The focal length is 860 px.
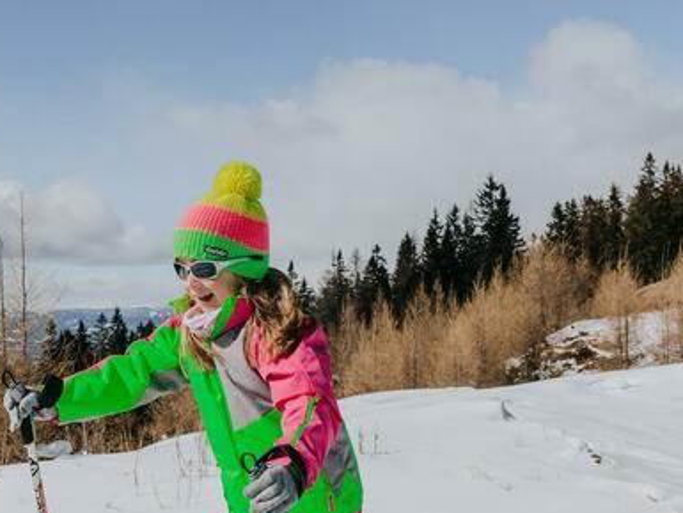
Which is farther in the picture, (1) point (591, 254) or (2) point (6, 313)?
(1) point (591, 254)

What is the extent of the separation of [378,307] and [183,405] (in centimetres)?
1035

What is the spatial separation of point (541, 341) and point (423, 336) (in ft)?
10.7

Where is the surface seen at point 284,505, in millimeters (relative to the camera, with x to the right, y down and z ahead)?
(-144, 624, 2111)

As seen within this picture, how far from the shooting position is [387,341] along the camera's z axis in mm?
24324

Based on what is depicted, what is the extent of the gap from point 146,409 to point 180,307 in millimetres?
18781

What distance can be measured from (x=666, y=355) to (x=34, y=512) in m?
16.9

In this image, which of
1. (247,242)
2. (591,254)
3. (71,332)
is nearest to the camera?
(247,242)

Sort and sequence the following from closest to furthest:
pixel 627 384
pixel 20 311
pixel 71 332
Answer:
1. pixel 627 384
2. pixel 20 311
3. pixel 71 332

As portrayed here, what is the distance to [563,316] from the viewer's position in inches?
1025

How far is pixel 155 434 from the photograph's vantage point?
53.5 ft

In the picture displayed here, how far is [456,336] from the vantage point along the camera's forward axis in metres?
23.2

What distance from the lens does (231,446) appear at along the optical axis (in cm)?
268

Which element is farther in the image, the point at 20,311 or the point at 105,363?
the point at 20,311

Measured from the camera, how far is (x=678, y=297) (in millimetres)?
22280

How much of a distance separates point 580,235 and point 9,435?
54.8 meters

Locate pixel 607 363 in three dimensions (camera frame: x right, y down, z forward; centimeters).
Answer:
(671, 276, 2226)

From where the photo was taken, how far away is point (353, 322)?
96.9 ft

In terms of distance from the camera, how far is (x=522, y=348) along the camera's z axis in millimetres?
23795

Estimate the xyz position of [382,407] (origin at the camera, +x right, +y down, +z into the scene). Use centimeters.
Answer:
(58, 223, 1257)

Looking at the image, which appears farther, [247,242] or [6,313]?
[6,313]

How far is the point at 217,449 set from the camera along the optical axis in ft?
9.02

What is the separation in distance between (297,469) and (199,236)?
893mm
